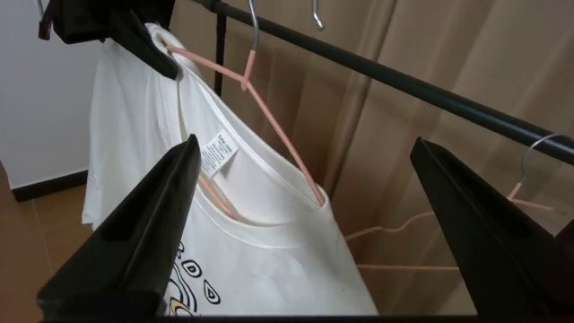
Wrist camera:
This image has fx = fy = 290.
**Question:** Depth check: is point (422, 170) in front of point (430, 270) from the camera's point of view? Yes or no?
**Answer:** Yes.

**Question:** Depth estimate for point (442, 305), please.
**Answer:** 30.0 in.

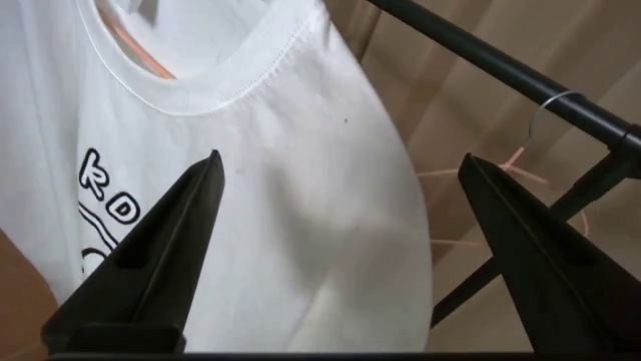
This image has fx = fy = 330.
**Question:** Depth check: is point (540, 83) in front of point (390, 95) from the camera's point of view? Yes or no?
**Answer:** Yes.

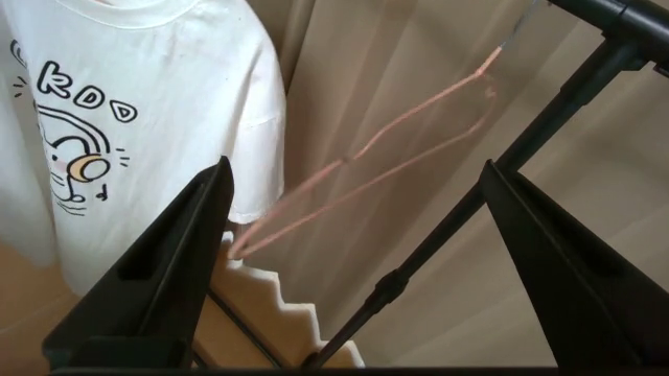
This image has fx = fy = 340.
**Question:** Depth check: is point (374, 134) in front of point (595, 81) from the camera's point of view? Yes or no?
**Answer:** No.

